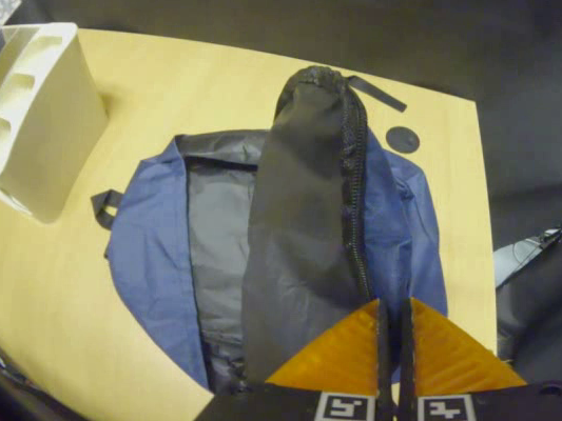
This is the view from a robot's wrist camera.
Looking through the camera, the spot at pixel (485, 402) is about 0.061 m away.
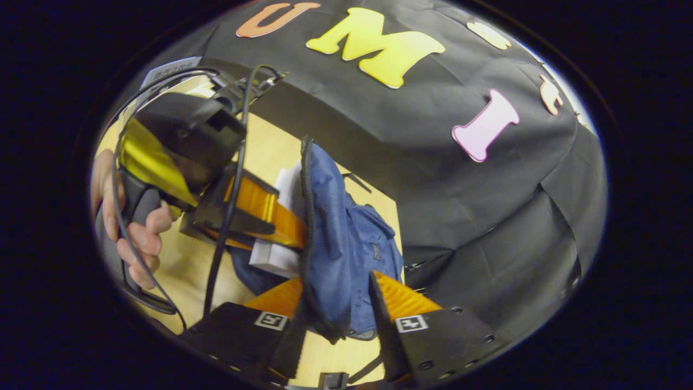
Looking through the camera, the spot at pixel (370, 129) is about 0.507 m away.
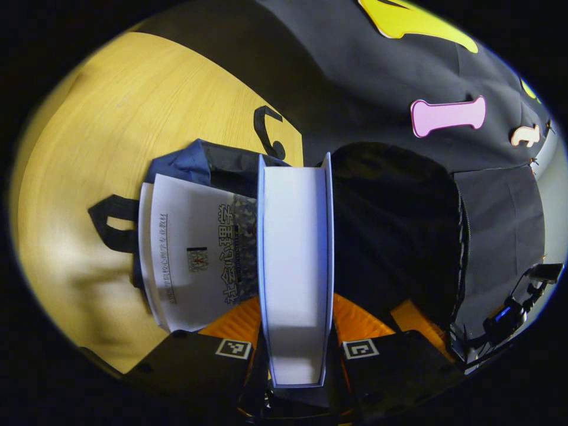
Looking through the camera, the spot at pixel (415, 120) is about 0.345 m away.
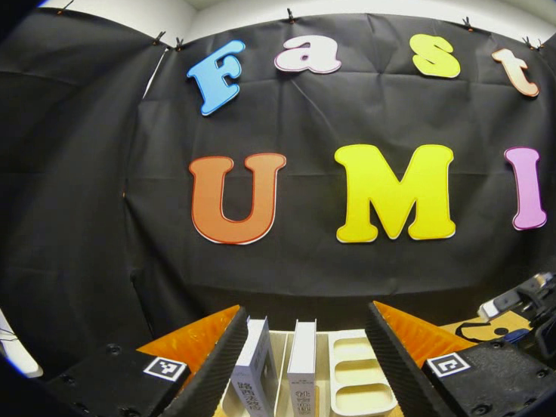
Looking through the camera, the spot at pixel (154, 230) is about 0.775 m away.
